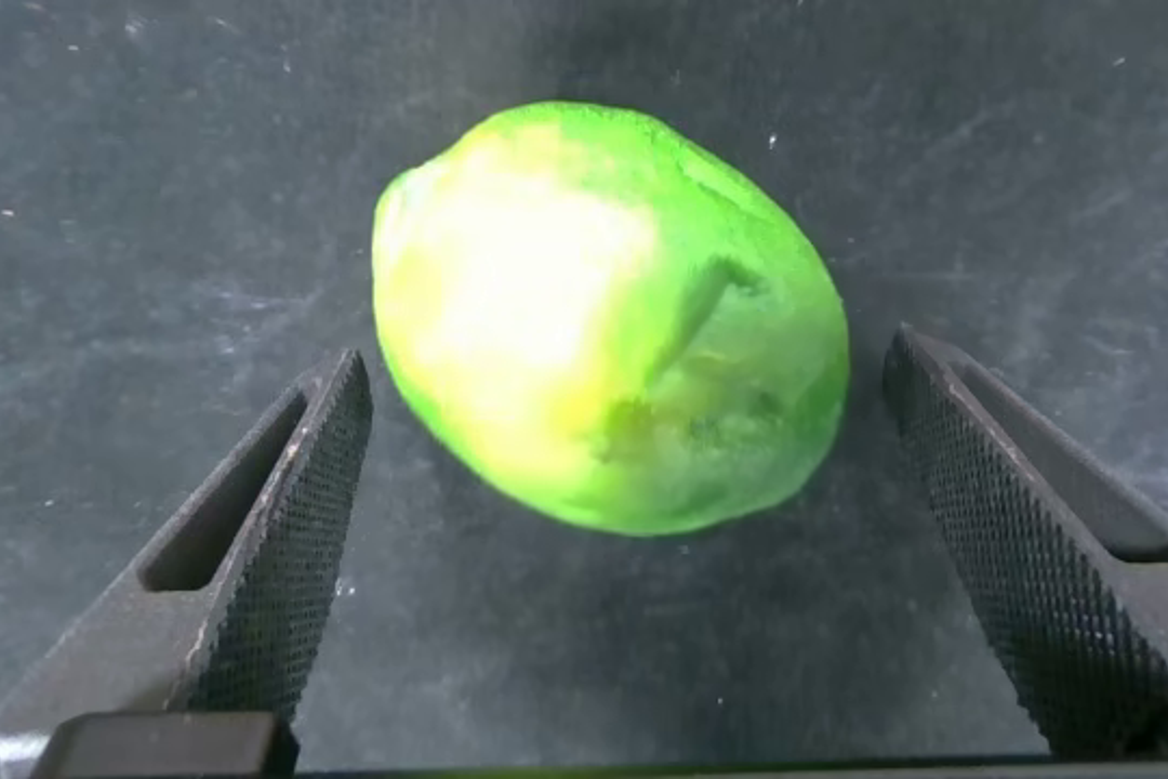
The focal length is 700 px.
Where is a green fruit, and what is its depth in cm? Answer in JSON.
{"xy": [611, 312], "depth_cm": 8.6}
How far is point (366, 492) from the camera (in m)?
0.16
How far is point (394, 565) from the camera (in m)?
0.17
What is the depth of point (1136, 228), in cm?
14.8
